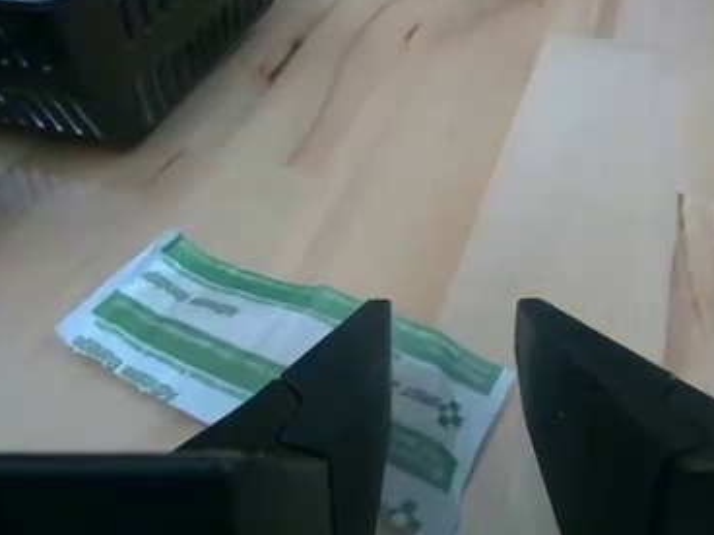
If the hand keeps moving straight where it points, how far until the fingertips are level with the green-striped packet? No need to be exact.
Close to 2 cm.
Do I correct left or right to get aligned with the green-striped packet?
Pretty sure it's left.
